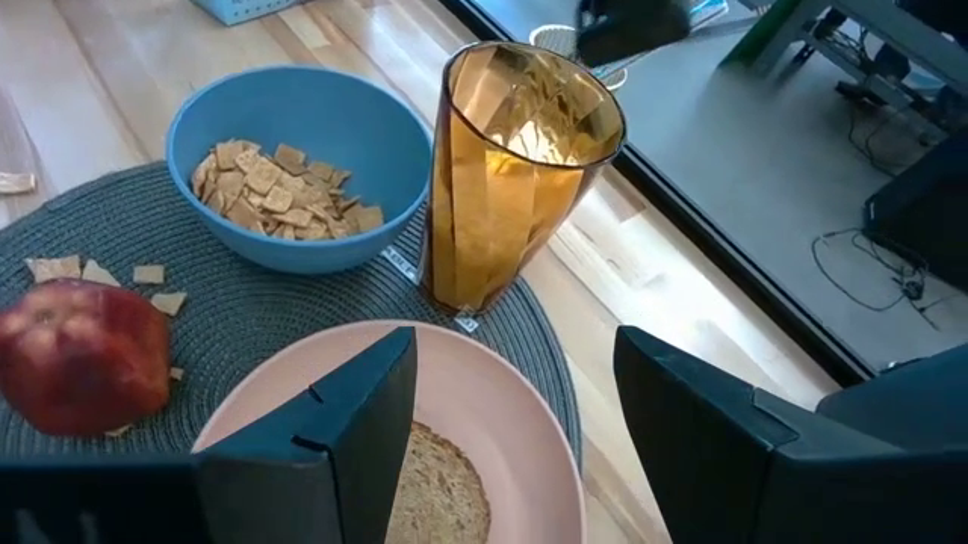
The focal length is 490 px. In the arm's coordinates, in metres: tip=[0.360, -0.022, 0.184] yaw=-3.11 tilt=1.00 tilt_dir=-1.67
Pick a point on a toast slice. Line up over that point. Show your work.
Toast slice: at (439, 487)
Going straight down, the gripper lands at: (430, 510)
Offset right in the image ≈ 0.004 m
Offset up in the image ≈ 0.012 m
Image right, in the arm's axes = (cos(yaw), sin(yaw)) = (cos(-3.11), sin(-3.11)) = (-1.000, -0.032)
Image up, in the arm's axes = (-sin(yaw), cos(yaw)) = (0.032, -1.000)
Move = offset right · image right + offset up · image up = 0.004 · (-1.000, -0.032) + 0.012 · (0.032, -1.000) = (-0.004, -0.012) m
Goal = tip + move = (0.360, -0.022) + (-0.004, -0.012) = (0.356, -0.034) m
Length of the move = √((-0.004)² + (-0.012)²) = 0.013 m
Already lined up (within 0.02 m)? 0.013 < 0.02, so yes
